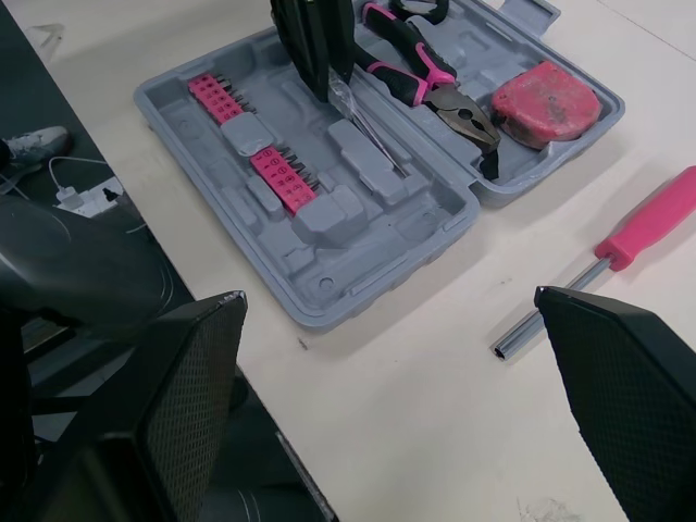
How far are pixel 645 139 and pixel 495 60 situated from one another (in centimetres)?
11.3

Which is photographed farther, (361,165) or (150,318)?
(150,318)

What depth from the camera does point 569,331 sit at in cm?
8.8

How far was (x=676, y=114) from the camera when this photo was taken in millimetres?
294

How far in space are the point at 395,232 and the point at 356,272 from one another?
3.3 cm

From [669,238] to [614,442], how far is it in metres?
0.23

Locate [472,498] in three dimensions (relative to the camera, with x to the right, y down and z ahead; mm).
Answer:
(55, 105, 187)

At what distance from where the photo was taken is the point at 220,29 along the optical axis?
1.086ft

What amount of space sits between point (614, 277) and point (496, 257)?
0.07 metres

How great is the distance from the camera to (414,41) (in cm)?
29.8

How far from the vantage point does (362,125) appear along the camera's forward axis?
26.4 cm

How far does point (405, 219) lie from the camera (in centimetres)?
24.1

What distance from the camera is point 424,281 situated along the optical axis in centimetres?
23.4

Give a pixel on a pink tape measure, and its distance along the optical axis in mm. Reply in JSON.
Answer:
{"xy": [544, 100], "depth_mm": 267}

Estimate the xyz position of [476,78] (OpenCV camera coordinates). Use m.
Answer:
(0.087, -0.122, 0.289)

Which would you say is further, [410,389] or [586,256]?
[586,256]

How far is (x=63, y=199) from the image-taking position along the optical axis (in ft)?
3.58

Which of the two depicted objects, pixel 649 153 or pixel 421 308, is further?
pixel 649 153
